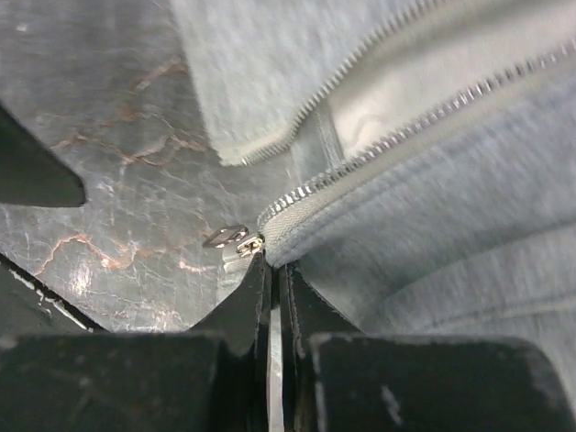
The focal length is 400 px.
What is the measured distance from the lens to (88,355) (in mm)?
33

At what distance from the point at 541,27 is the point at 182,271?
0.187m

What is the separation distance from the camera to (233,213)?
197mm

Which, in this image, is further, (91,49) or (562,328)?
(91,49)

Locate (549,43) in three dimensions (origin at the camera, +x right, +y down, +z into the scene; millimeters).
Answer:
(80, -52, 121)

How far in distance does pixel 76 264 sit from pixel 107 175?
0.220 feet

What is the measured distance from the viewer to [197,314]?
0.215 metres

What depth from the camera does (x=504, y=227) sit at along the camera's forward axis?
0.423ft

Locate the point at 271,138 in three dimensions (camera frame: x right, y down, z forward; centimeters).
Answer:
(-0.7, -3.4, 17.5)

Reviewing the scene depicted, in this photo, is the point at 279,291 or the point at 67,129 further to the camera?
the point at 67,129

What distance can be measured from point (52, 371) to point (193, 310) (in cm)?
19.0

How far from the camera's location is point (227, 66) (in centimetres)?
18.2

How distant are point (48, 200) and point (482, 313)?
0.188m

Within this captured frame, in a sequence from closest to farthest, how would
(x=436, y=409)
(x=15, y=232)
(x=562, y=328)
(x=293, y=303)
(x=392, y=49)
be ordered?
(x=436, y=409)
(x=293, y=303)
(x=562, y=328)
(x=392, y=49)
(x=15, y=232)

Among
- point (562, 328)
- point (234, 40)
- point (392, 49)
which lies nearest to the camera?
point (562, 328)

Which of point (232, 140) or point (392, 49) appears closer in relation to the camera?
point (392, 49)

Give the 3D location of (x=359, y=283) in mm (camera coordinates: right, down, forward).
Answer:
(25, 24, 138)

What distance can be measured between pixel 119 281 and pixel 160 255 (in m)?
0.039

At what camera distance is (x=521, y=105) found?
119 mm

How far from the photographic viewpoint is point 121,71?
219 millimetres

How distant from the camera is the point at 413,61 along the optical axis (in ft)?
0.474

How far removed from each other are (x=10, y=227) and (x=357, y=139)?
261mm

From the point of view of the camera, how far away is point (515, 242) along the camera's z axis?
127 mm
